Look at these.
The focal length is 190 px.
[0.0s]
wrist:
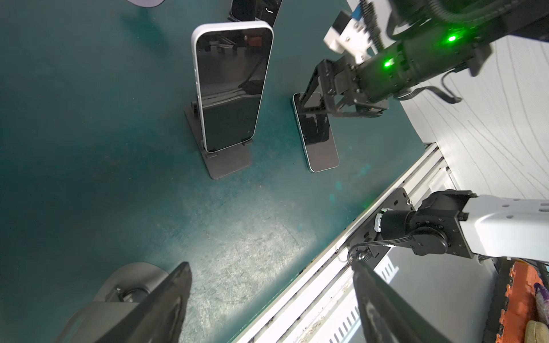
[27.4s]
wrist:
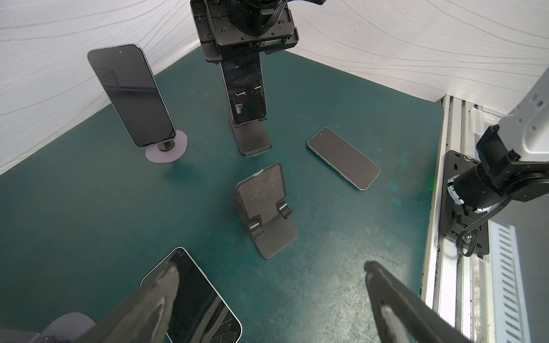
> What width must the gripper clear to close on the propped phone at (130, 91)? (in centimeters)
7.2 centimeters
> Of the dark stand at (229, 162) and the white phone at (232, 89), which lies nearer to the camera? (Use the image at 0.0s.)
the white phone
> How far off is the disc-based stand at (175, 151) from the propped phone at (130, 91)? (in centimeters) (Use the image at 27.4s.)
13.1 centimeters
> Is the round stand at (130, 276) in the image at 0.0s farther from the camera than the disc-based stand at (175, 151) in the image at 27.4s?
no
